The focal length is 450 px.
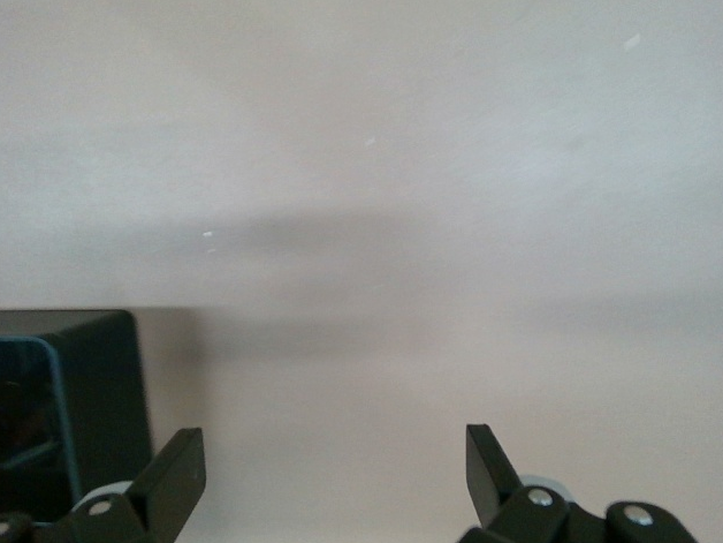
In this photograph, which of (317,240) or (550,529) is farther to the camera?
(317,240)

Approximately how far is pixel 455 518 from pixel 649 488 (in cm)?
16.6

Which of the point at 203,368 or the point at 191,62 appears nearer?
the point at 191,62

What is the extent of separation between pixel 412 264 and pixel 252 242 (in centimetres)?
13.4

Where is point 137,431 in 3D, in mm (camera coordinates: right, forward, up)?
(-196, 389, -140)

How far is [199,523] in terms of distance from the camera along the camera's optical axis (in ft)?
1.42

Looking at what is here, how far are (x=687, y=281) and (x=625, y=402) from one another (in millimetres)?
108

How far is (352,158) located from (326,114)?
0.04 m

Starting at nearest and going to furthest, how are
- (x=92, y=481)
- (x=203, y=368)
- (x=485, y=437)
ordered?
(x=485, y=437)
(x=92, y=481)
(x=203, y=368)

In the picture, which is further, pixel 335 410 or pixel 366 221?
pixel 335 410

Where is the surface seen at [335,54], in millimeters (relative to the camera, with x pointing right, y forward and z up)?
(-20, 338, 165)

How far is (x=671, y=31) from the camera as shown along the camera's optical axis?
0.31 metres

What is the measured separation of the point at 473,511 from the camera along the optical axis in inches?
15.51

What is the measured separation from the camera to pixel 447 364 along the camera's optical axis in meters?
0.37

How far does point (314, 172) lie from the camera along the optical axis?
1.169 ft

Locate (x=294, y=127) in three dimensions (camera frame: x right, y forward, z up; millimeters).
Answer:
(-53, 352, 114)

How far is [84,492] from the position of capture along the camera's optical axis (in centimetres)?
31.2

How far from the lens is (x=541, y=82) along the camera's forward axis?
32.4cm

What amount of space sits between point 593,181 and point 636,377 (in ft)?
0.53

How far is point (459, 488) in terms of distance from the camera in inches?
15.41

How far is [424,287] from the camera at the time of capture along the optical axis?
14.27 inches

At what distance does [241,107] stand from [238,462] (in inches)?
12.41

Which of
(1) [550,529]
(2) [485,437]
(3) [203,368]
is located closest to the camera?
(1) [550,529]
